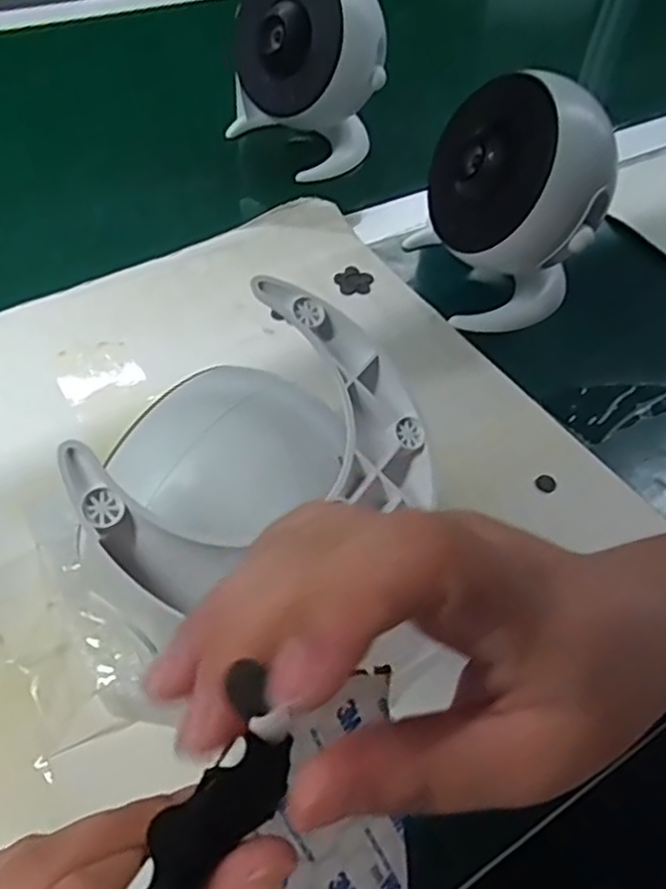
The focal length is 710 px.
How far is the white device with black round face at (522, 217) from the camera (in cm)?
44.1
